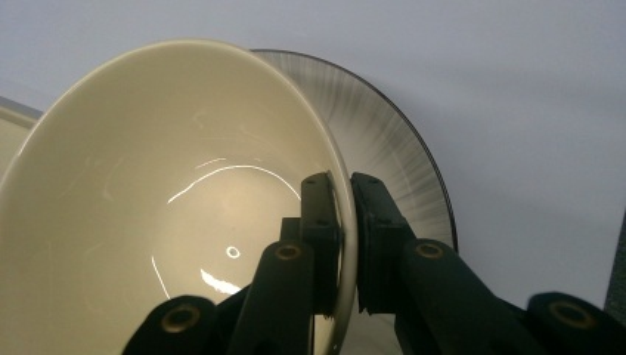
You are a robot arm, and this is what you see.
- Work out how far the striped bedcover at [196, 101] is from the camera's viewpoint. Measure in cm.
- striped bedcover not found
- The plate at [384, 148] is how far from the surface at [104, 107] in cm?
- ~11.6 cm
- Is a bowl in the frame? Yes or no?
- yes
